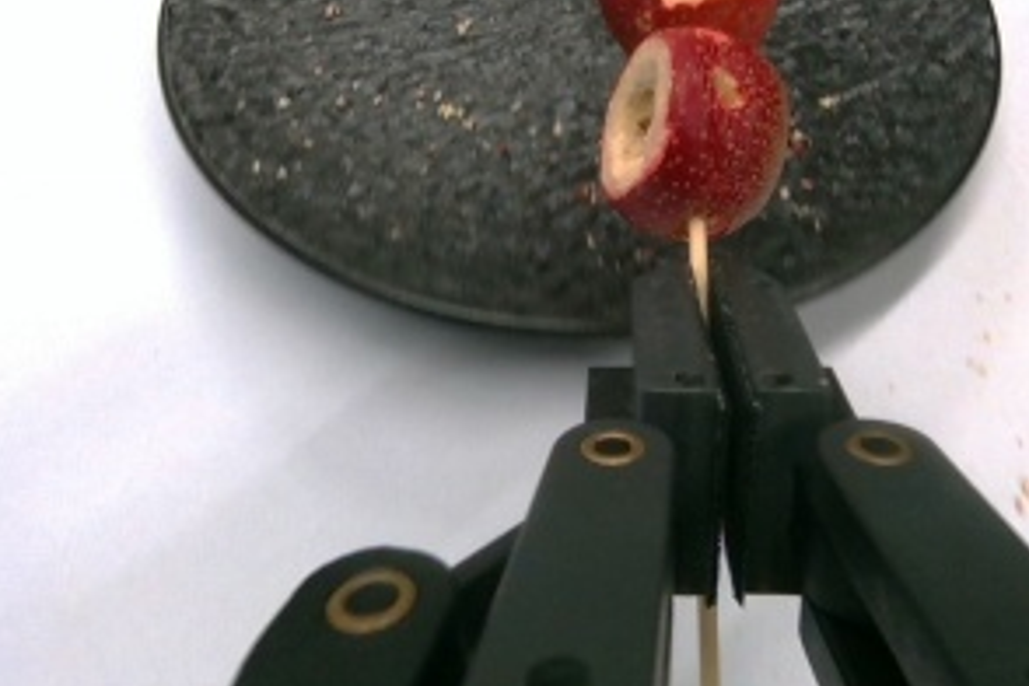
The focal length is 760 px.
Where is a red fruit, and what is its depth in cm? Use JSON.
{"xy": [691, 131], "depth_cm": 8.6}
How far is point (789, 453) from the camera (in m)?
0.075
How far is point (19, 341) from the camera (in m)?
0.158
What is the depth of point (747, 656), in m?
0.132
